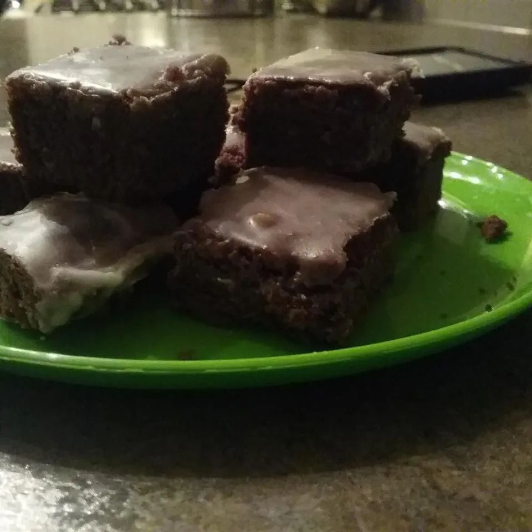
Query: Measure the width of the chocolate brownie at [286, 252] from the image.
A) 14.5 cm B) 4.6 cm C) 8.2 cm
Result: B
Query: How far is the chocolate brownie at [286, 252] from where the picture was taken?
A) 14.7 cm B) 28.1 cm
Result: B
